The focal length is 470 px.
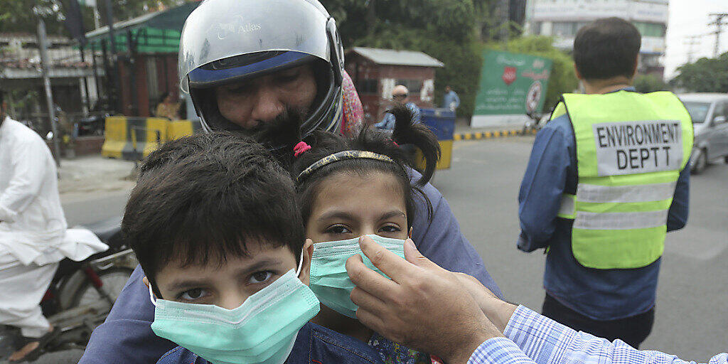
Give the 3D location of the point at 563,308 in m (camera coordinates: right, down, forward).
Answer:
(0.87, 0.55, 2.06)

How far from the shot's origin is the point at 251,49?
1.39 meters

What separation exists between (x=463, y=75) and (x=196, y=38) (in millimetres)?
15928

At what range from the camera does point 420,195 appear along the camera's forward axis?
4.43 ft

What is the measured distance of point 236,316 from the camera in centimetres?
90

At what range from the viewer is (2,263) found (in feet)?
8.36

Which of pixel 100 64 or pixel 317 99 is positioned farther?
pixel 100 64

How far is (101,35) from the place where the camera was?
10.9 meters

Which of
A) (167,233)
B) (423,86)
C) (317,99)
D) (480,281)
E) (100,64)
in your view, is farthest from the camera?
(100,64)

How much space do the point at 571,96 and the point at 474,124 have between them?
15.1 meters

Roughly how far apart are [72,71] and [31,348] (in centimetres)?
1697

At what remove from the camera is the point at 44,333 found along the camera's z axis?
269 cm

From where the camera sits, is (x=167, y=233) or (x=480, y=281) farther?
(x=480, y=281)

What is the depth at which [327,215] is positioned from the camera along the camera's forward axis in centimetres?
117

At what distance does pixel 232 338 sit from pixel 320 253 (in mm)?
319

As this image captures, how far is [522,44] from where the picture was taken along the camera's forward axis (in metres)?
22.4

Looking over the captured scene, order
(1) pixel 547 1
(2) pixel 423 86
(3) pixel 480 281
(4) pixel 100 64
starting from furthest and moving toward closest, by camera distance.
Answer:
1. (1) pixel 547 1
2. (4) pixel 100 64
3. (2) pixel 423 86
4. (3) pixel 480 281

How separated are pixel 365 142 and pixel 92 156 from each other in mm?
10671

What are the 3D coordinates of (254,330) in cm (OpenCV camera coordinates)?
(-21, 29, 92)

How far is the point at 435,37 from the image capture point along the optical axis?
642 inches

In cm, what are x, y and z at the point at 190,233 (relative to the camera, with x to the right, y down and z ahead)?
(-32, 10, 87)

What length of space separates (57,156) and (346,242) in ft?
30.6

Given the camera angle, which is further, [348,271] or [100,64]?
[100,64]
